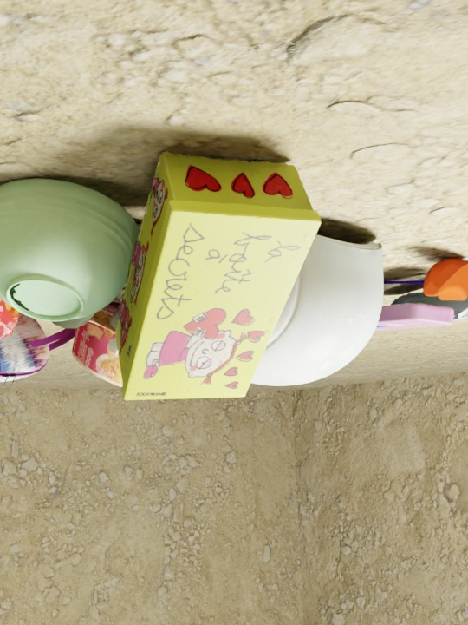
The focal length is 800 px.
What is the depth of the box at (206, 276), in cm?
67.0
